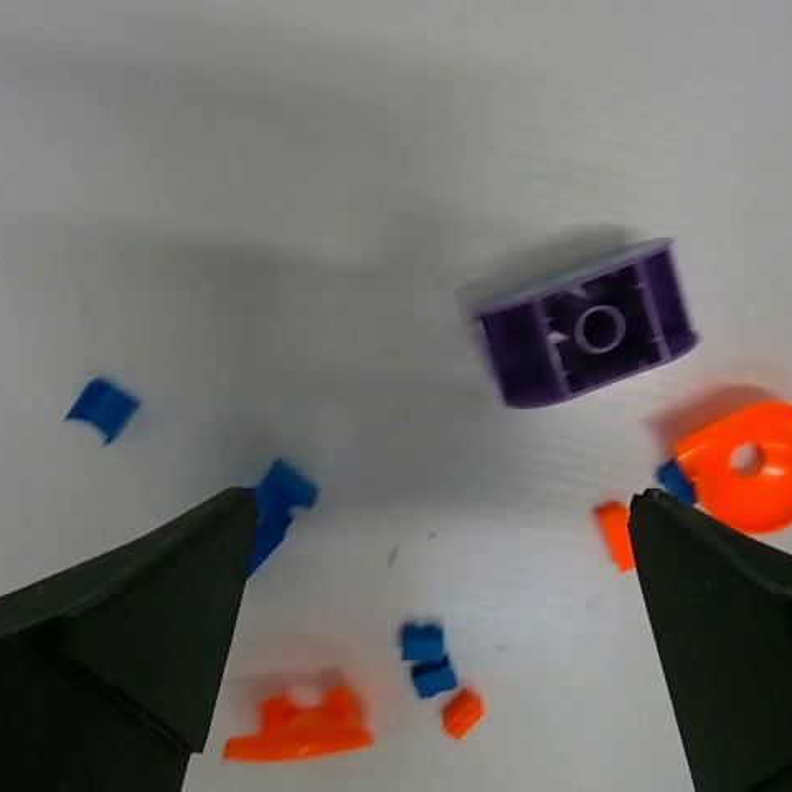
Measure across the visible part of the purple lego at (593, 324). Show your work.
Physical size ≈ 6.0 cm
Endpoints: (491, 362), (678, 293)
Size in pixels = √((678 - 491)² + (362 - 293)²) = 199 px
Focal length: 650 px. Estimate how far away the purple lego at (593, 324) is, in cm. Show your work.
Distance = focal length × physical size / size in pixels = 650 × 6.0 / 199 = 19.6 cm
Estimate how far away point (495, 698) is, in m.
0.25
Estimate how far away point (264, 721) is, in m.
0.24
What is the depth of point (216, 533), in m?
0.12
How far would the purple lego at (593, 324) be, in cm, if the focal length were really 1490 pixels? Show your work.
Distance = focal length × physical size / size in pixels = 1490 × 6.0 / 199 = 44.9 cm
